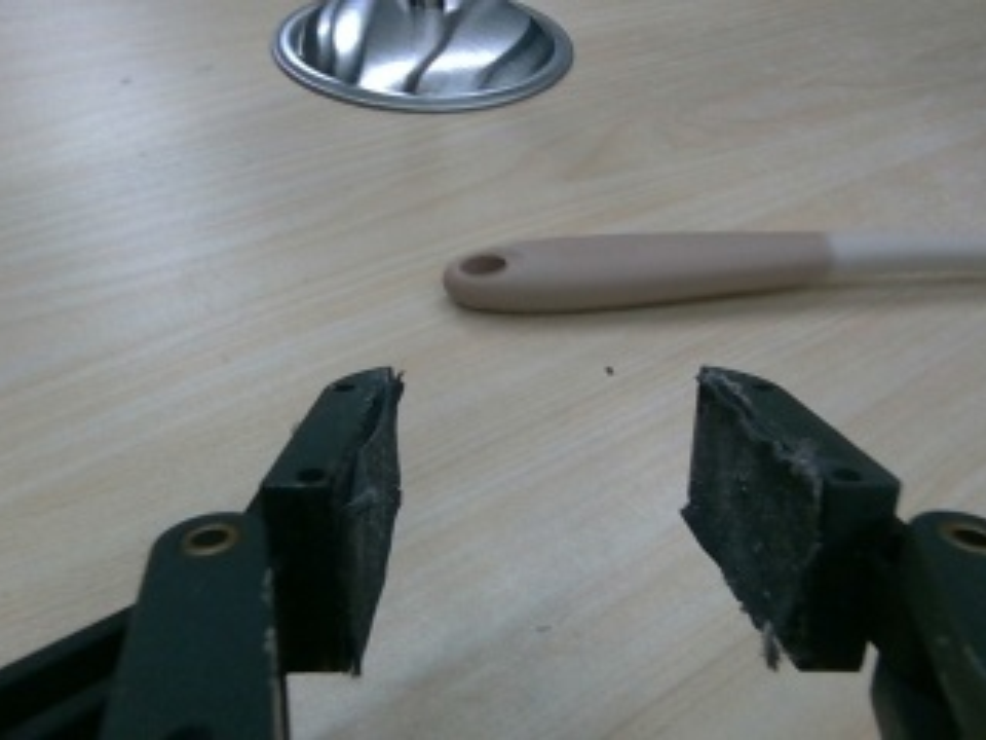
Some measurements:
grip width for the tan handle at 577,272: 2.1 centimetres
